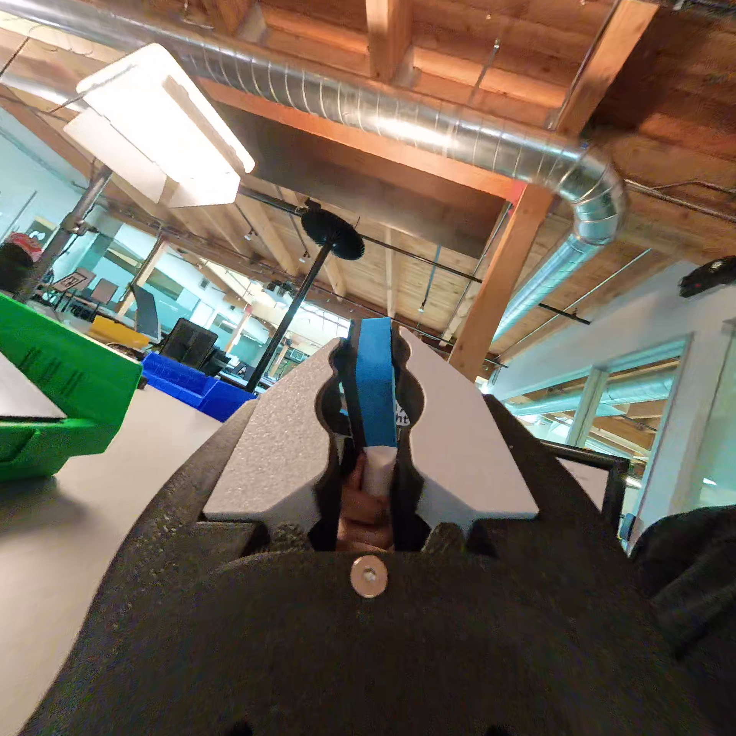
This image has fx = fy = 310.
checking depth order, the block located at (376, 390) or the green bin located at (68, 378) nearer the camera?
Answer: the block
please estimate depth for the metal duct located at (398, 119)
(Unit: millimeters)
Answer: approx. 1779mm
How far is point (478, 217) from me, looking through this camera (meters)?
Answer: approx. 2.246m
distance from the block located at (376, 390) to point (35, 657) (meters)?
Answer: approx. 0.175m
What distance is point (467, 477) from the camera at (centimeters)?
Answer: approx. 7.0cm
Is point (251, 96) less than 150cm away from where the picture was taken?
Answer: no
